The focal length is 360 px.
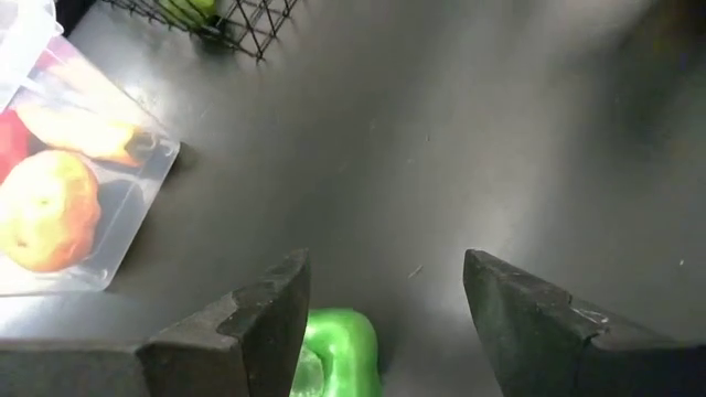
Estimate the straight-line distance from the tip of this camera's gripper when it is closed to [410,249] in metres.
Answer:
0.156

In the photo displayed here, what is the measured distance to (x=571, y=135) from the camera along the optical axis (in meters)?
0.267

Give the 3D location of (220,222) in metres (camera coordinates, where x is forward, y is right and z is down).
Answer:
(0.293, -0.112, 0.017)

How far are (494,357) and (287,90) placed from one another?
28.5 centimetres

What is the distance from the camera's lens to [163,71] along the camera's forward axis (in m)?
0.348

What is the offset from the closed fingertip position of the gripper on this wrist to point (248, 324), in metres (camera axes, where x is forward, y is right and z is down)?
(-0.048, -0.029, 0.002)

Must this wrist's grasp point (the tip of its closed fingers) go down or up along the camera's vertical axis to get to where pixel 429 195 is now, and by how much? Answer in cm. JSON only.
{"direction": "up", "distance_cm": 2.4}

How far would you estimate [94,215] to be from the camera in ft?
0.843

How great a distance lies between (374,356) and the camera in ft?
0.675

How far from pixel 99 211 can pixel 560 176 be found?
1.113ft

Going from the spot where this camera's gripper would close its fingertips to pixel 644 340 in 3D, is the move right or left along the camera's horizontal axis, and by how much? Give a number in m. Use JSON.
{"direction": "right", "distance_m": 0.036}

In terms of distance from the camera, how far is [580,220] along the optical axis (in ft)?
0.817

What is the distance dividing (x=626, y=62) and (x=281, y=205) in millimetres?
293

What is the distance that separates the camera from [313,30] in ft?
1.095

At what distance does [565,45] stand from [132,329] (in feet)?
1.360

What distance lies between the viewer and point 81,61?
8.45 inches

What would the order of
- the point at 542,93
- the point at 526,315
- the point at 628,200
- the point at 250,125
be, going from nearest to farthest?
the point at 526,315 → the point at 628,200 → the point at 542,93 → the point at 250,125

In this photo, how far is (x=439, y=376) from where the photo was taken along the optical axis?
0.236 meters

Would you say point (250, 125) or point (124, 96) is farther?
point (250, 125)

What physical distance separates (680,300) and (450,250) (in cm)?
14.5

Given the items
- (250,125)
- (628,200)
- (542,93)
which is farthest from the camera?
(250,125)

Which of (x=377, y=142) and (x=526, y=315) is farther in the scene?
(x=377, y=142)

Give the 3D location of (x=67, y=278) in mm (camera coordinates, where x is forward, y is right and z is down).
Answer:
(252, -206, 55)

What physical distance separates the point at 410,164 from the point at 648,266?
0.568ft

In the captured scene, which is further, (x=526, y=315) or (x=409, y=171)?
(x=409, y=171)

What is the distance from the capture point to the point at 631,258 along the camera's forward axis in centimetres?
23.7

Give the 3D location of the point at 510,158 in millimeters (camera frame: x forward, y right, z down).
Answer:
(269, 116, -33)
